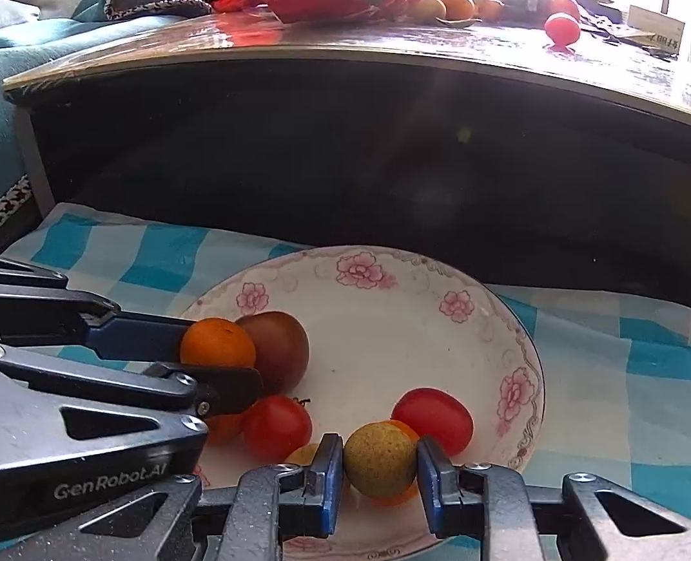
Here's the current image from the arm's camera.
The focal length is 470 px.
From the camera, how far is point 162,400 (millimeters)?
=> 121 mm
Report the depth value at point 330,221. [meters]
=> 0.304 m
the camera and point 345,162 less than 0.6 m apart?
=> yes
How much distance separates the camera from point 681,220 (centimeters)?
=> 21.9 cm
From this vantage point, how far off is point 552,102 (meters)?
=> 0.204 m
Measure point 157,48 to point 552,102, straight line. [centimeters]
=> 25.0 cm
